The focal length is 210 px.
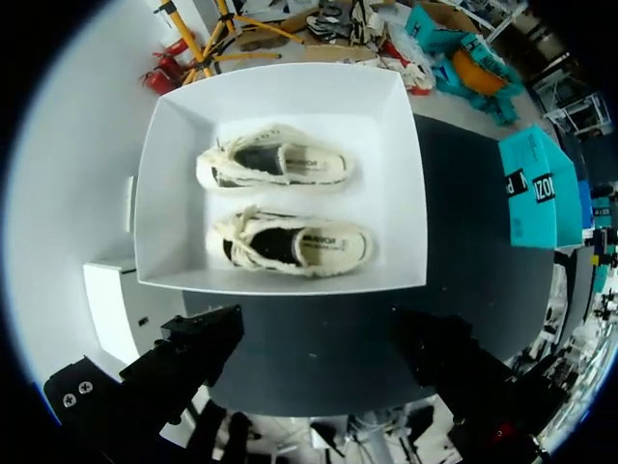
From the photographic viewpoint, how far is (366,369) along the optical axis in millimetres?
348

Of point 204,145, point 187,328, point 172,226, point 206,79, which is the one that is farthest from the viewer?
point 204,145

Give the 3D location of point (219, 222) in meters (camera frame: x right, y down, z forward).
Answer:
(-0.140, -0.023, 0.282)

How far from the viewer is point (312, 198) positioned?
1.122ft

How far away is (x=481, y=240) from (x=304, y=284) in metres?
0.40

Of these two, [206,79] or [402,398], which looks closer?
[206,79]

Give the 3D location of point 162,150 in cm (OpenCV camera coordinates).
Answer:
(-24.5, -14.2, 24.1)

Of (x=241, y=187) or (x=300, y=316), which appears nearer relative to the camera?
(x=241, y=187)

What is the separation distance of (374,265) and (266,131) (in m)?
0.27

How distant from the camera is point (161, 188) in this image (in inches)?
10.04

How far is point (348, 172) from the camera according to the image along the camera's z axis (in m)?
0.32

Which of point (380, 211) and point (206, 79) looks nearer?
point (206, 79)

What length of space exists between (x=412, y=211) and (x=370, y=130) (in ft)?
0.66

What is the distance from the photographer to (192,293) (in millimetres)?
351

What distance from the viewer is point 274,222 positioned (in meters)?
0.25

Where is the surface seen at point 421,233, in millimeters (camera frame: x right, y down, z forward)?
(125, -5, 214)

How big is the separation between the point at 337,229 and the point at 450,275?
260mm

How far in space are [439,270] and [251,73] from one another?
46.9 centimetres

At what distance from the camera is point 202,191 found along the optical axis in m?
0.34

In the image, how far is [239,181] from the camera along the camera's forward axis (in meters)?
0.28

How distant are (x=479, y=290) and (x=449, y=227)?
177 mm

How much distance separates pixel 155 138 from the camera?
0.22 metres

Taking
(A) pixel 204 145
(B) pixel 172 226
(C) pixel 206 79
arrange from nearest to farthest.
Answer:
(C) pixel 206 79
(B) pixel 172 226
(A) pixel 204 145
